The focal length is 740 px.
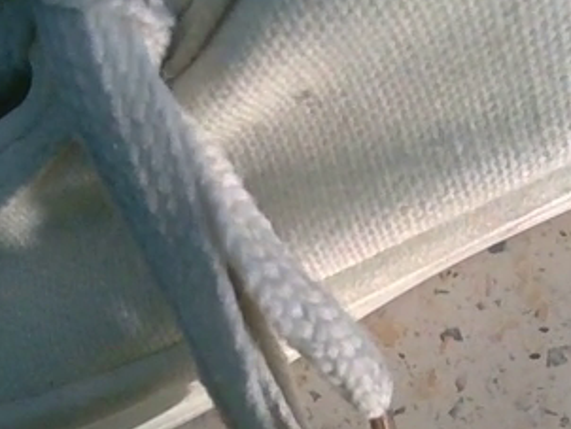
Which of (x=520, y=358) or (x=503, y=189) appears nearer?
(x=503, y=189)

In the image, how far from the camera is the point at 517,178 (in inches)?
3.13

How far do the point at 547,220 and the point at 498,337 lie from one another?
0.072ft

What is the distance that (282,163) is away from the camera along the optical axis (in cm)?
7.5

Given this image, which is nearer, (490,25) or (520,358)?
(490,25)

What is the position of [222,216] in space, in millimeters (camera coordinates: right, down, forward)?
(-6, 0, 66)

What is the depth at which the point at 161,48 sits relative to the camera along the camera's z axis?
2.62 inches

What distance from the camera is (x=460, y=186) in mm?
80

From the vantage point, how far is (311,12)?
0.062m

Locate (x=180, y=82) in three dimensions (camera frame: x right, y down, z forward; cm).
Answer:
(-1.0, -1.2, 6.8)

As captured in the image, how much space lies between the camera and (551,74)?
0.069 metres

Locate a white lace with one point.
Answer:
[161,174]

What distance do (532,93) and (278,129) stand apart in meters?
0.024

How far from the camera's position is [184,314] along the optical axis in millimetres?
68

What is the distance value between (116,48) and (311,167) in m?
0.023

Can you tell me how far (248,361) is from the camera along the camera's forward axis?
6.8 cm

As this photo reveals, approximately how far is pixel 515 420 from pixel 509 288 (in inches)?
0.88
